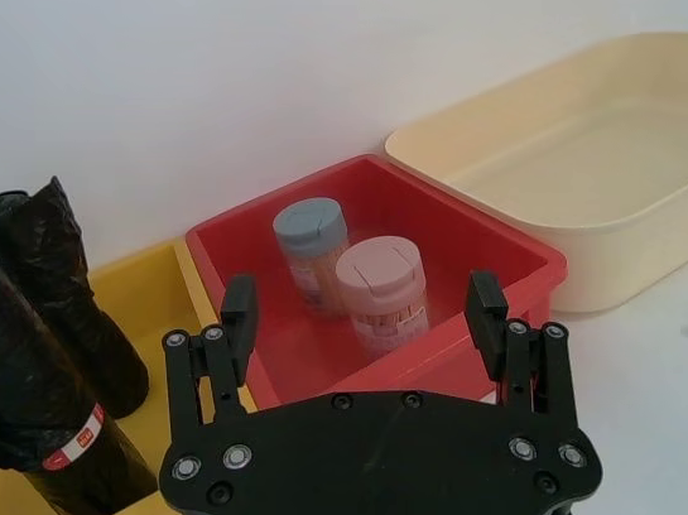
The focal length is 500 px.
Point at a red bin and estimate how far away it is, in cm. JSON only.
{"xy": [528, 266], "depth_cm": 26.8}
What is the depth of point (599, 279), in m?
0.29
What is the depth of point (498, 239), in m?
0.29
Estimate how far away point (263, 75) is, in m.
0.41
